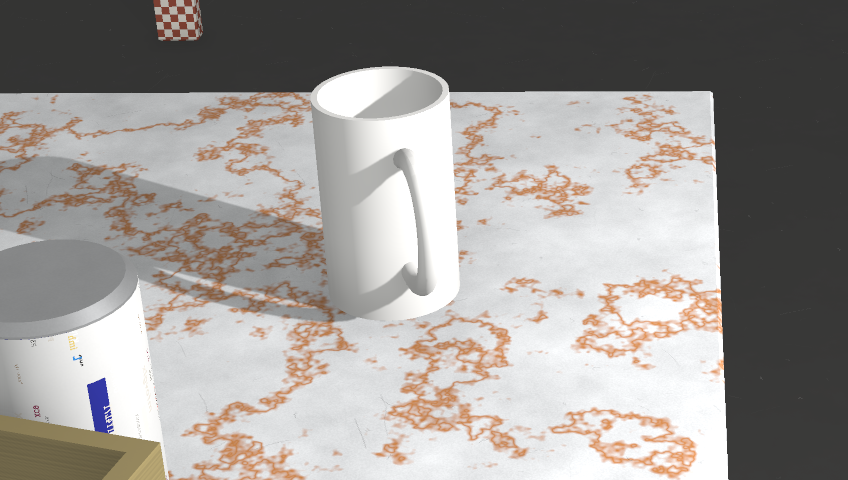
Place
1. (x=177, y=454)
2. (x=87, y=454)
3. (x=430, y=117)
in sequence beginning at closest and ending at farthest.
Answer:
(x=87, y=454) < (x=177, y=454) < (x=430, y=117)

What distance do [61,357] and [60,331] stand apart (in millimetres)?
11

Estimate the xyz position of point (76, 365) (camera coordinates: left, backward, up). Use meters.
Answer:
(0.130, -0.649, -0.047)

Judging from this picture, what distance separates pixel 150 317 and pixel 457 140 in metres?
0.247

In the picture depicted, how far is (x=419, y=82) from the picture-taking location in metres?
0.847

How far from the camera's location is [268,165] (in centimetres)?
101.2

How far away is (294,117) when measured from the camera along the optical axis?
1.072 m

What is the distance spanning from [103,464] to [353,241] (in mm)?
230

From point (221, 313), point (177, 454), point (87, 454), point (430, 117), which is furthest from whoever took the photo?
point (221, 313)

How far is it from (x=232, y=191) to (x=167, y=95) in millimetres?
158

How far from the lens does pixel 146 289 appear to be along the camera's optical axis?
0.887 metres

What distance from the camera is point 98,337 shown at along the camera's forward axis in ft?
2.135

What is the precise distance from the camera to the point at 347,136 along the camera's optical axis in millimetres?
803

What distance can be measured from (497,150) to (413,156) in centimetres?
22.6

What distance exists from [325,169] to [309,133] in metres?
0.229

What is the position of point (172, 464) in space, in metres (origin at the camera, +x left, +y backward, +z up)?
(0.108, -0.747, -0.096)

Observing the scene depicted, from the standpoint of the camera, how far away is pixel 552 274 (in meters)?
0.876

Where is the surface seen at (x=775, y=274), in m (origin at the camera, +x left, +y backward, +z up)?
(-0.430, -2.126, -0.042)

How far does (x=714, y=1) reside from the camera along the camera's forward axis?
2.979 m

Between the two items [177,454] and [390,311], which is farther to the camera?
[390,311]

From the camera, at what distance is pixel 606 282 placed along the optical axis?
0.866 meters

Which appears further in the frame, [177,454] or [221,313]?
[221,313]

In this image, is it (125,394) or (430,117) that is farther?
(430,117)
